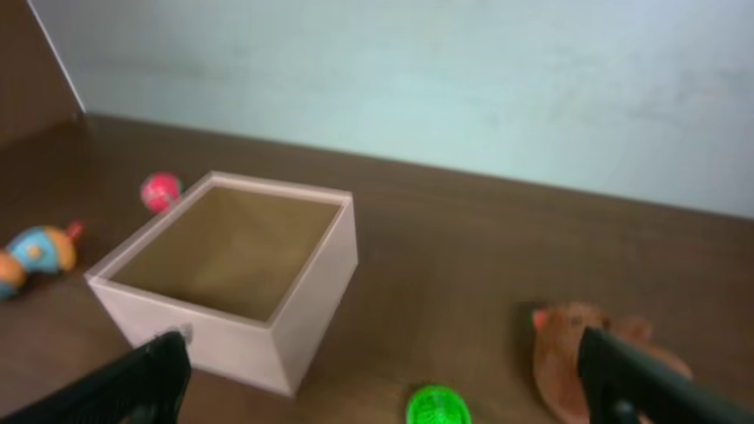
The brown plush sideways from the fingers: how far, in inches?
Right 6.5 inches.
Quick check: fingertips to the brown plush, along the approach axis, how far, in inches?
Roughly 7.6 inches.
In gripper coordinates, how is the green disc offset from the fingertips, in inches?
Right 2.0 inches; down 8.3 inches; forward 6.0 inches.
